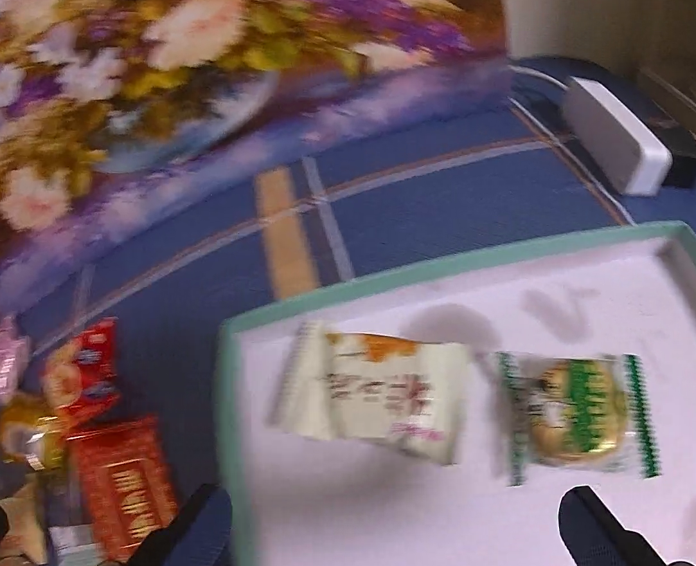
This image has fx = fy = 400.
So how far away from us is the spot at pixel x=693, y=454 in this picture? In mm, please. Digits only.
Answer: 136
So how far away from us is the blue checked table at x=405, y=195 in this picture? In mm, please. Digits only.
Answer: 282
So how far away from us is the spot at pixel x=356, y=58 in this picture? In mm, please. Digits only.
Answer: 285
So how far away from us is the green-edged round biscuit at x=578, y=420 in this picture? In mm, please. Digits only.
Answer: 146
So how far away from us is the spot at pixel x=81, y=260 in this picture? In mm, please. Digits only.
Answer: 337
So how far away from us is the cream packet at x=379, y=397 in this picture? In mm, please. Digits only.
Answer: 178
